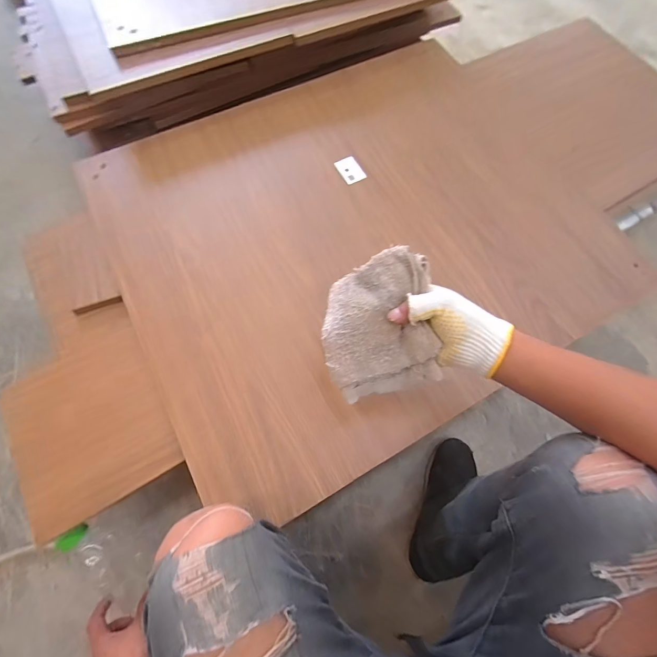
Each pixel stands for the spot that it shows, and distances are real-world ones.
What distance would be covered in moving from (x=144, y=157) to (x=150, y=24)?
0.24 meters

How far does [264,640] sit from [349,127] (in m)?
0.81

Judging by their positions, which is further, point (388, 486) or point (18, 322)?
point (18, 322)

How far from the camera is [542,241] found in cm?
62.8

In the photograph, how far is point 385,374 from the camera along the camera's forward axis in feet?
1.36

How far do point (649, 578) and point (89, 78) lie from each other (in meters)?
1.02

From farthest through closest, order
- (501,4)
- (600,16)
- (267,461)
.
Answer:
(501,4) → (600,16) → (267,461)

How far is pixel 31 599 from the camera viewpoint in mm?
643

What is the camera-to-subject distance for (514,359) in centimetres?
36.7

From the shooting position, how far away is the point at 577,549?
0.30 metres

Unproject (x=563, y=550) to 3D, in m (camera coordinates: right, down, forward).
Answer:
(0.213, 0.201, 0.314)

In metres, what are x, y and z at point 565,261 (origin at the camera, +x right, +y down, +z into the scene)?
(0.434, -0.123, 0.615)

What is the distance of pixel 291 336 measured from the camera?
22.41 inches

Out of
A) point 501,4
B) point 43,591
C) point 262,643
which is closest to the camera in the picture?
point 262,643

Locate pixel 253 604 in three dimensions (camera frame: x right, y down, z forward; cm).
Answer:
(-7.0, 25.8, 33.4)

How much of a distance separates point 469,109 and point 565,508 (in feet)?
2.48

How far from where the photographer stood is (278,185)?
654mm

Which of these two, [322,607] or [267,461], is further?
[267,461]

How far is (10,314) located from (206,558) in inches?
32.68

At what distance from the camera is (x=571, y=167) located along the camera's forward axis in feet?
2.23

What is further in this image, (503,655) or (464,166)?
(464,166)

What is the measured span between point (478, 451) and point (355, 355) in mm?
480

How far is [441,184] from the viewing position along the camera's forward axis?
2.148 ft
